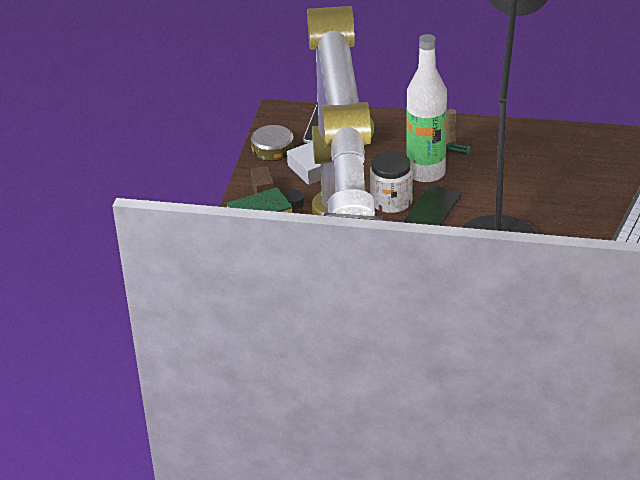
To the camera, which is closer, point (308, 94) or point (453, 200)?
point (453, 200)

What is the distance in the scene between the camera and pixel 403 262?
2185 mm

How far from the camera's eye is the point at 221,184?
4506mm

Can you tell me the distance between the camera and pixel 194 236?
222.9 centimetres

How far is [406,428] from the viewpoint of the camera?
2401mm

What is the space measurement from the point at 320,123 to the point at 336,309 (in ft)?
1.641

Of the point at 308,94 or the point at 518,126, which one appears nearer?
the point at 518,126

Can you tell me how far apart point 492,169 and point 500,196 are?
30.4 cm

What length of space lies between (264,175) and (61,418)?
1197mm

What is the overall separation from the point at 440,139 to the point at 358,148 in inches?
18.53

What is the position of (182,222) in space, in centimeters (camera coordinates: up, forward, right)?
(2.6, 221.6, -20.6)

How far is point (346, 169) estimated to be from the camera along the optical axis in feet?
7.786

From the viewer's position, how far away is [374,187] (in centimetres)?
278.5

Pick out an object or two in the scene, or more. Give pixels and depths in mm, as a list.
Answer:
- cylinder (450, 126): 2945 mm
- phone (433, 206): 2808 mm

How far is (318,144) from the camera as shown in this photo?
2.672 metres

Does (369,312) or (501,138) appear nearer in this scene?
(369,312)

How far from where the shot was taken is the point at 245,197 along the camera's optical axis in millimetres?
2804

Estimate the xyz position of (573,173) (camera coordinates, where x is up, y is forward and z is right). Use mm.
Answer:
(130, 2888, 496)
